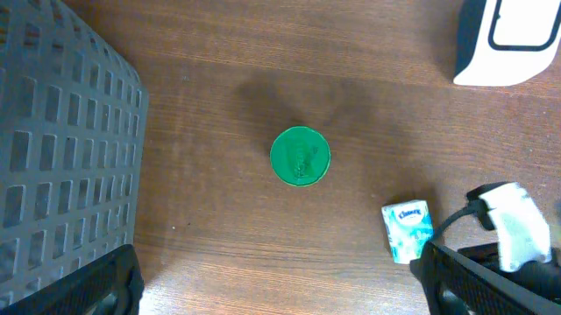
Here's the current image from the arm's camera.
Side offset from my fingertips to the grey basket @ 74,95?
left: 17.7 centimetres
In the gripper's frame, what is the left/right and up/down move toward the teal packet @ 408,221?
right: 15.9 centimetres, then down: 15.7 centimetres
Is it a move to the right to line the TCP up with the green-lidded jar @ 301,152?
yes
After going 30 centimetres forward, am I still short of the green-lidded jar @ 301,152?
no
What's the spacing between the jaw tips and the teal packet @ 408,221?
31.0 centimetres
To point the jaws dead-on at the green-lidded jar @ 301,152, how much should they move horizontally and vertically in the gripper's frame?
right: 2.2 centimetres, then down: 5.9 centimetres
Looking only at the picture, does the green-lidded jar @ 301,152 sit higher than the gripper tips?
yes
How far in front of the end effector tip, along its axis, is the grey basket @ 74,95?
16.9 centimetres
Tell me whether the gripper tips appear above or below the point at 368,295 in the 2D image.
above
